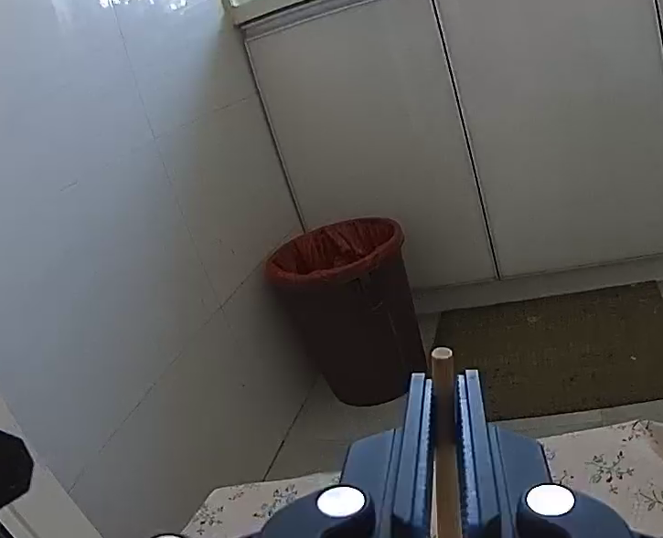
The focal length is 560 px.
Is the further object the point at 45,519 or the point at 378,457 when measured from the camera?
the point at 45,519

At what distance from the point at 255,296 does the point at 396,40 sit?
549mm

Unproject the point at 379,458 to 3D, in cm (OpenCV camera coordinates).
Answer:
(0.7, 3.3, 9.5)

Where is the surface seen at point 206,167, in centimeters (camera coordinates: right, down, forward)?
(-22.4, -17.4, 96.6)

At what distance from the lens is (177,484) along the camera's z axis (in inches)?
30.71

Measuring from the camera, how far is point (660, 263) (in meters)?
1.043

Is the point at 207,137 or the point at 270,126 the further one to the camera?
the point at 270,126

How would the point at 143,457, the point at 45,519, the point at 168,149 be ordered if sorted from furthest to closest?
1. the point at 168,149
2. the point at 143,457
3. the point at 45,519

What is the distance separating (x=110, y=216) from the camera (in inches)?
29.48

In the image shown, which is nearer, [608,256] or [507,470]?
[507,470]

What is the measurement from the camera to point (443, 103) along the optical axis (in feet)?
3.363

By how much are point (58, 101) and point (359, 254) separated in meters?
0.671

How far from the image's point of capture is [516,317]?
3.789 ft

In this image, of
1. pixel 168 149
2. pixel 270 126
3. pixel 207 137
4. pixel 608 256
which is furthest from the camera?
pixel 270 126

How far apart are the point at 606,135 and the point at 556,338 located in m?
0.412

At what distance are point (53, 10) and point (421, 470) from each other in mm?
792

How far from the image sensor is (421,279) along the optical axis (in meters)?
1.234

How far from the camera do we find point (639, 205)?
0.985 meters

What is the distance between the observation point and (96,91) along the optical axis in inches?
28.86

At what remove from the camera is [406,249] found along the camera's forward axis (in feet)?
3.963

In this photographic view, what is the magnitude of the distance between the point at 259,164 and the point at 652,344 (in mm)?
843

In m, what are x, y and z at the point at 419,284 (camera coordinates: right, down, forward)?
(0.194, 0.035, 1.242)

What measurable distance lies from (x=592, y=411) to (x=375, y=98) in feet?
2.314
